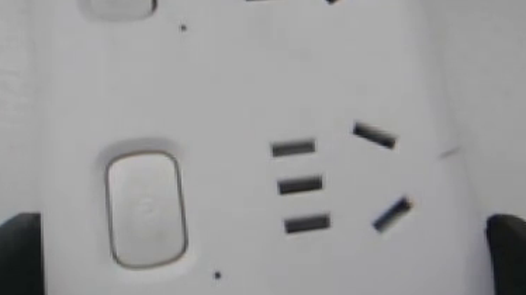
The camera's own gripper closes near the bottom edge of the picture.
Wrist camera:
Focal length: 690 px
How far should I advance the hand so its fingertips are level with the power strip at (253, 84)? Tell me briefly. The power strip at (253, 84): 7 millimetres.
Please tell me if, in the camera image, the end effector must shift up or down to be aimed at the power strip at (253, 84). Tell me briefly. The answer is up.
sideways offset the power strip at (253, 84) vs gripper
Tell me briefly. Looks like 3 millimetres left.
